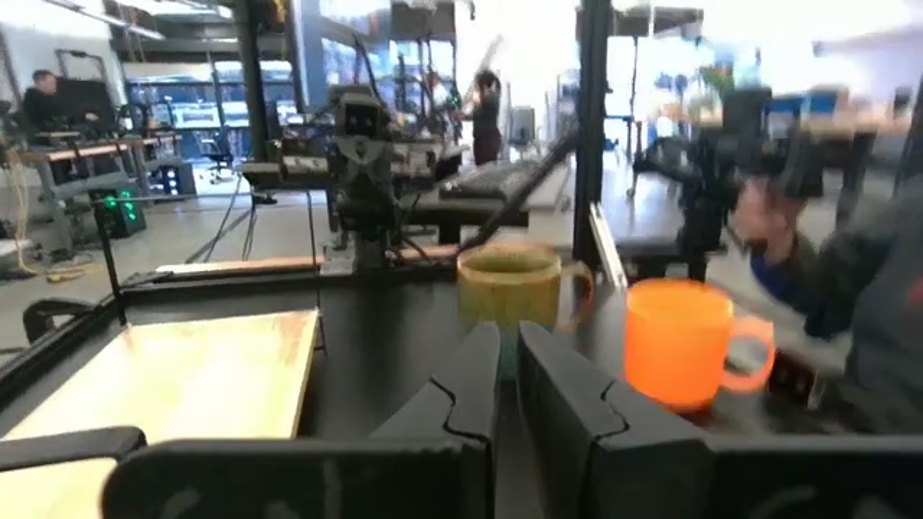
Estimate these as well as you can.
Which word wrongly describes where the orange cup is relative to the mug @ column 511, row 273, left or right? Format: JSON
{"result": "left"}
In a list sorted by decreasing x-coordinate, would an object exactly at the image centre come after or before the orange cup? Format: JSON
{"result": "after"}
